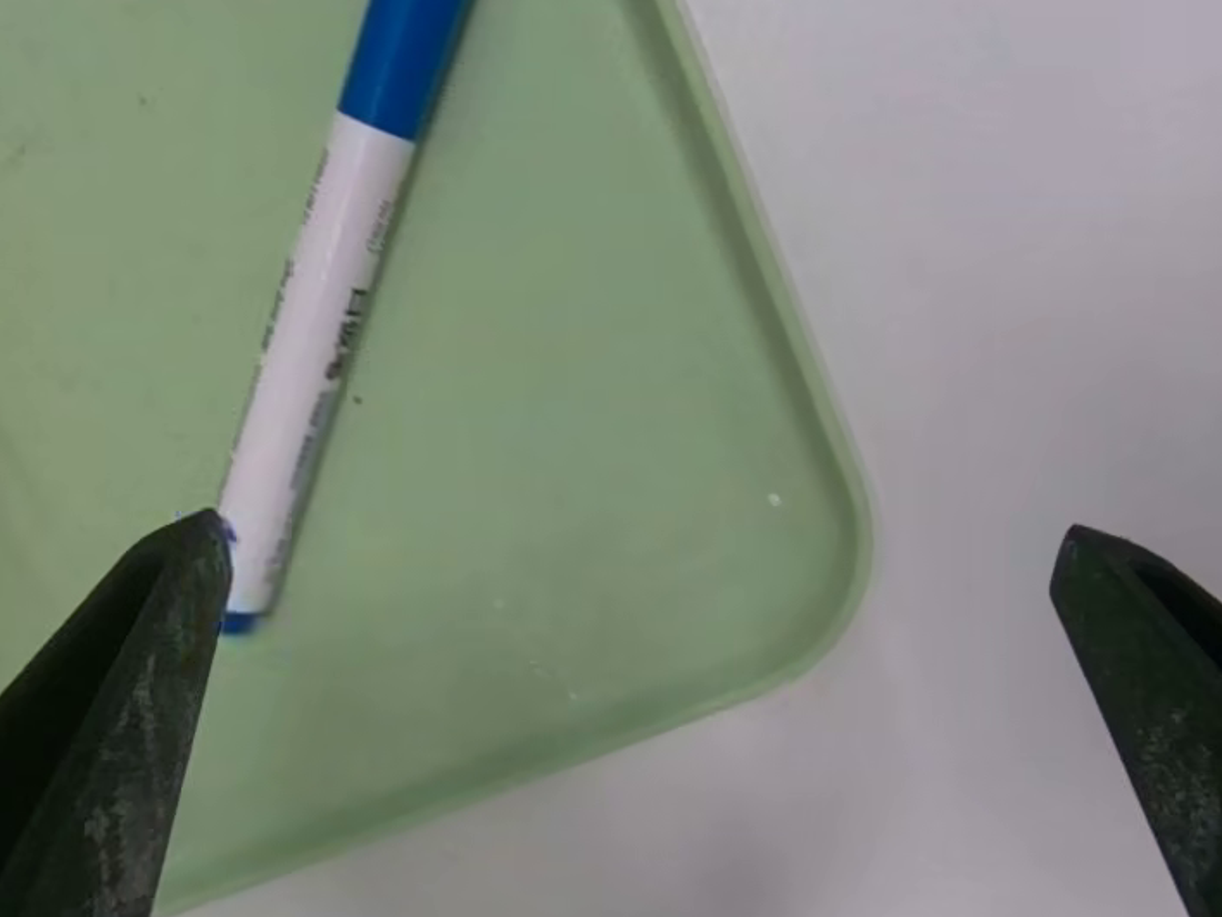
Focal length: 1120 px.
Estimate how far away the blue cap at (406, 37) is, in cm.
18.7
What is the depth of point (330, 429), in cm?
22.9
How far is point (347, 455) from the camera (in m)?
0.230
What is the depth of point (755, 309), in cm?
21.5
